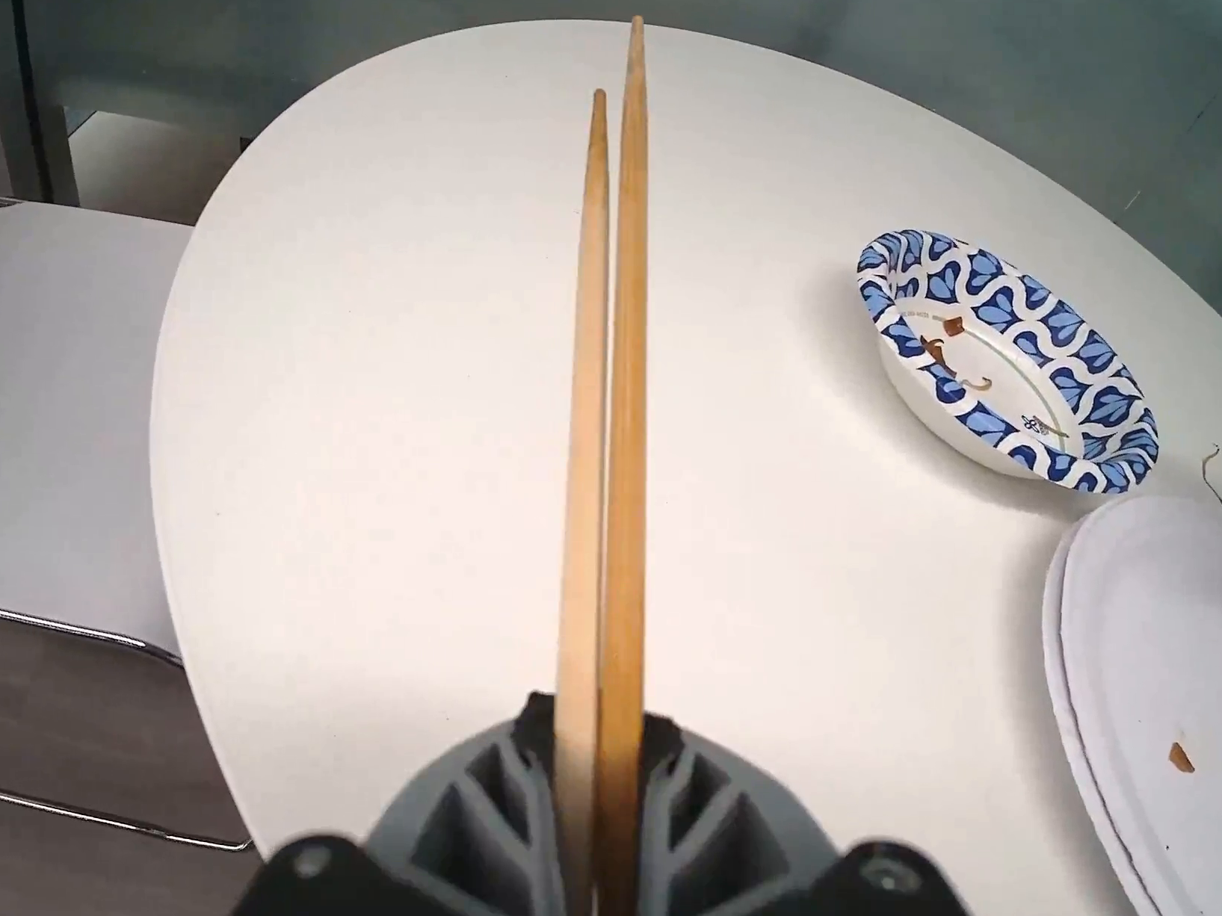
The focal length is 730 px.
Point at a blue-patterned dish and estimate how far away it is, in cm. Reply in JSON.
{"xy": [1009, 376], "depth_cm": 41.2}
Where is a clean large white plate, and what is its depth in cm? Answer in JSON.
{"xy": [1202, 645], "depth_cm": 30.3}
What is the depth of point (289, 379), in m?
0.26
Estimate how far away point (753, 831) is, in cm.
9.1
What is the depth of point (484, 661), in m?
0.22
